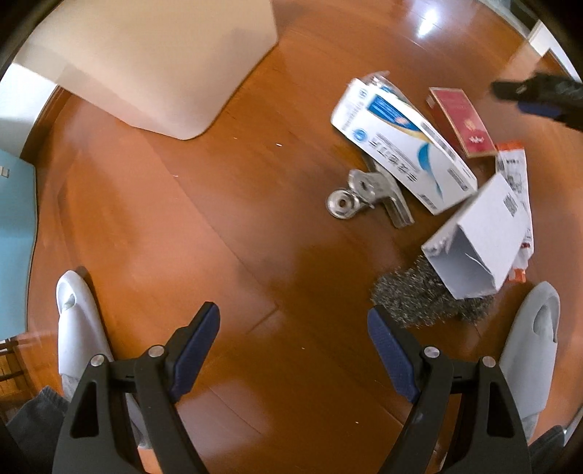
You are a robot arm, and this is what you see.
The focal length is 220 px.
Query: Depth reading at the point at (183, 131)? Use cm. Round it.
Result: 20 cm
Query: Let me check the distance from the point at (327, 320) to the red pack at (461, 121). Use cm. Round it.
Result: 25 cm
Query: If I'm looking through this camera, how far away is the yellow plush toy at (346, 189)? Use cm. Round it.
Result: not in the image
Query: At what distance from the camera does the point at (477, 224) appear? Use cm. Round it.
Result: 11 cm
